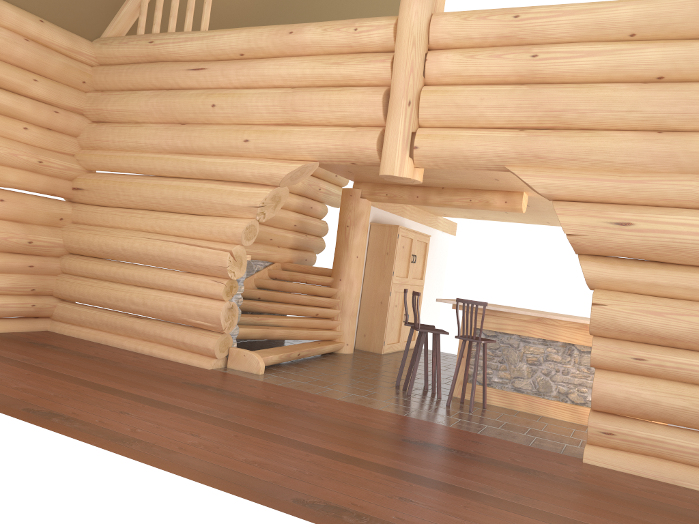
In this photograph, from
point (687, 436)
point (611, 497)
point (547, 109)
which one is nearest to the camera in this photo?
point (611, 497)

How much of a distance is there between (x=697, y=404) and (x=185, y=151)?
665cm

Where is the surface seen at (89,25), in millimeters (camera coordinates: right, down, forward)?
(-3833, -3490, 8933)

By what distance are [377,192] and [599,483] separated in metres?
6.45

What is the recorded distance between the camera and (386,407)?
6.85 metres

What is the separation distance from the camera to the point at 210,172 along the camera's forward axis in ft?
26.3

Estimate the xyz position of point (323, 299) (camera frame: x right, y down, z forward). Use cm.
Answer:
(-45, 66, 1056)

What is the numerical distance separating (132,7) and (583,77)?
657 cm

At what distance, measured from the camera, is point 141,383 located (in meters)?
6.47

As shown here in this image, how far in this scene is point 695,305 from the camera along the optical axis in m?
5.45

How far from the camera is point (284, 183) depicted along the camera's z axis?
7.59 metres

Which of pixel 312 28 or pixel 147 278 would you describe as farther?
pixel 147 278

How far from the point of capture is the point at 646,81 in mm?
5892

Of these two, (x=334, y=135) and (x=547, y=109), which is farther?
(x=334, y=135)

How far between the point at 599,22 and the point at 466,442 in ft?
14.2

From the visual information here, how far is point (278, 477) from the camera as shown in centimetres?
424

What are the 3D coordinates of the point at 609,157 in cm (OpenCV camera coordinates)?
(250, -101, 582)

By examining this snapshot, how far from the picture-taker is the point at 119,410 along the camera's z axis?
17.6ft

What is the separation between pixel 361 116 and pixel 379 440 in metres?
3.68

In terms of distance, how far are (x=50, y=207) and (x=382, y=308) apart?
19.0ft

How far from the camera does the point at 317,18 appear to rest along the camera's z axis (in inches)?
466

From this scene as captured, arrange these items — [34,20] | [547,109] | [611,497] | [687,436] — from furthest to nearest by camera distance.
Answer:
1. [34,20]
2. [547,109]
3. [687,436]
4. [611,497]
